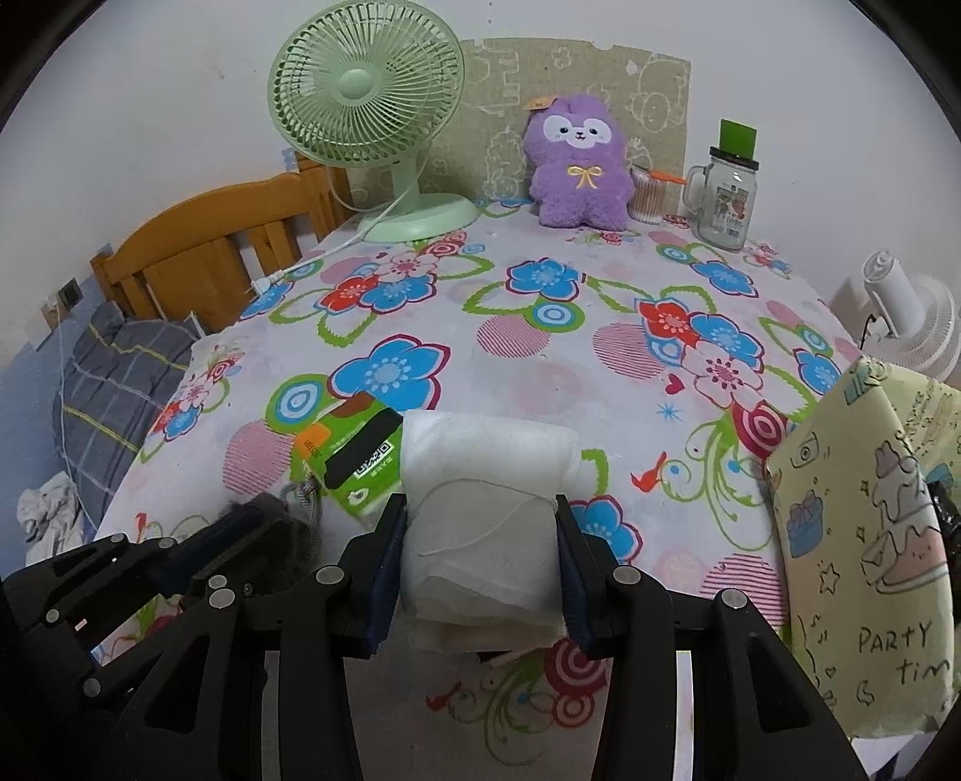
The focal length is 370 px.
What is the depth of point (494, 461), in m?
0.120
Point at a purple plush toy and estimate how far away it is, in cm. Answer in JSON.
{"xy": [575, 145], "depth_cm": 36.5}
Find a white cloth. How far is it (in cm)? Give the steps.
Pixel: (482, 481)
Edge pixels: (408, 528), (555, 542)
Apparent span = sqrt((555 - 408)^2 + (542 - 528)^2) = 148 px
True span ≈ 4.2 cm
Depth = focal length * true span / apparent span = 370 * 4.2 / 148 = 10.5 cm
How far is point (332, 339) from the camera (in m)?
0.285
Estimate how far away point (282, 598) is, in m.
0.069
